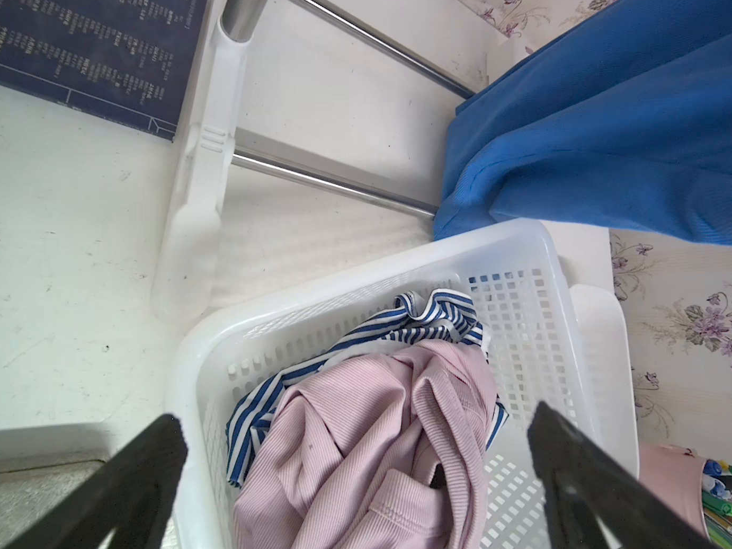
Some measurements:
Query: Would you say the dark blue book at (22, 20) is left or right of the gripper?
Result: left
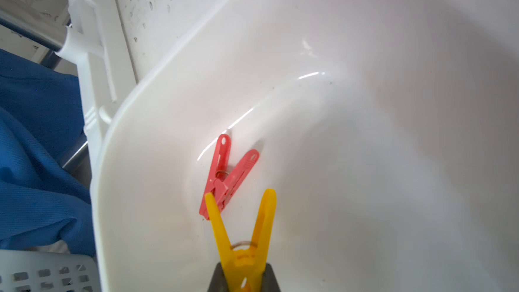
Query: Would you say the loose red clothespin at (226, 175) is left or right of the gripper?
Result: left
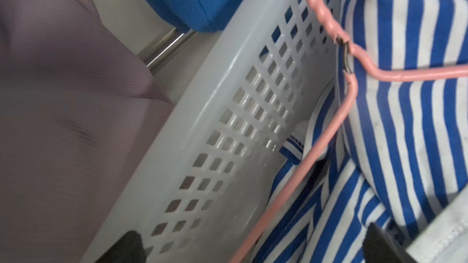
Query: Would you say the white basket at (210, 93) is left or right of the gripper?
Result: left
